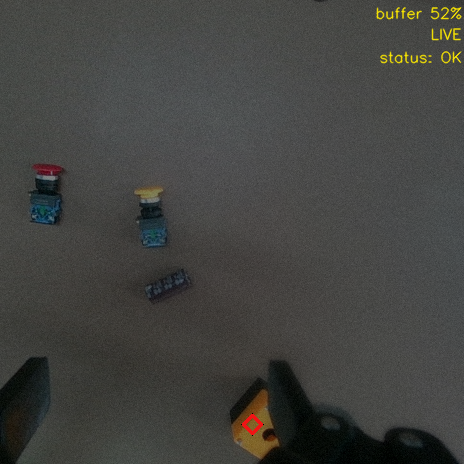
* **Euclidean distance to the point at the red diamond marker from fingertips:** 41.1 centimetres
